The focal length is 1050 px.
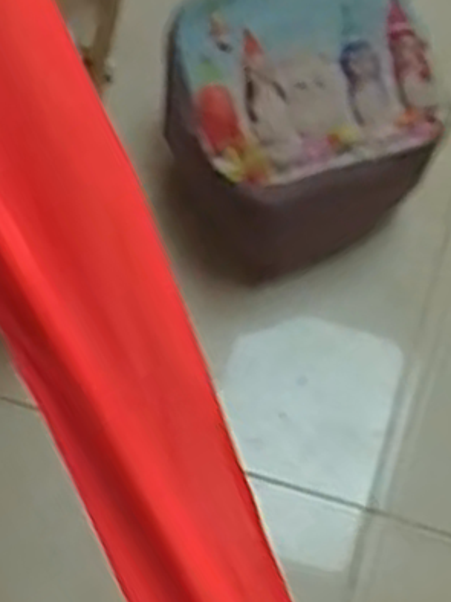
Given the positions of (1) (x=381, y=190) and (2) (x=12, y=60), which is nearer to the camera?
(2) (x=12, y=60)

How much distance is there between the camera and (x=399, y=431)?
134.4cm

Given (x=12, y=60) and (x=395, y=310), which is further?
(x=395, y=310)

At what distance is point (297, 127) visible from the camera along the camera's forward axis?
1.163 meters

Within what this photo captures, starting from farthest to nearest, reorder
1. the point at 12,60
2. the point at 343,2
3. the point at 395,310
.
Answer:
1. the point at 395,310
2. the point at 343,2
3. the point at 12,60

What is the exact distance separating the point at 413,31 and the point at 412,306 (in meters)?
0.356

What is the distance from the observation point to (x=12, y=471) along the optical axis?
3.934 ft

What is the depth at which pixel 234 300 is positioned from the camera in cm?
135.4

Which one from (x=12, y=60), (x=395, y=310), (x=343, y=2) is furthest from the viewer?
(x=395, y=310)

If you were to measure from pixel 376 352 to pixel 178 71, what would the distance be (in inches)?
17.59

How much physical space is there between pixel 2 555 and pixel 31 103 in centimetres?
90.1

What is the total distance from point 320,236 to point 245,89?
24.9 cm

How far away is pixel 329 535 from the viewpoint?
50.84 inches

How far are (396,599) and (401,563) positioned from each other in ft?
0.156

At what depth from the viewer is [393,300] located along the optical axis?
1376 mm

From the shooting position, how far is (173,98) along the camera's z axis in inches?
46.72

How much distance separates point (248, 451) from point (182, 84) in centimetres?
44.8

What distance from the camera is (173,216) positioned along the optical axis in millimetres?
1415

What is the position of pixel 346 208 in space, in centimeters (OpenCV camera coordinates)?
(14.4, -10.9, 129.9)

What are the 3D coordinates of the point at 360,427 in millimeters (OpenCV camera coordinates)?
(170, 161, 1337)

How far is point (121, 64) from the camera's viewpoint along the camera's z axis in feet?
5.021

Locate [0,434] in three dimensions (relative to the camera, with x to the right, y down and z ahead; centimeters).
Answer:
(-26.8, 15.9, 122.7)
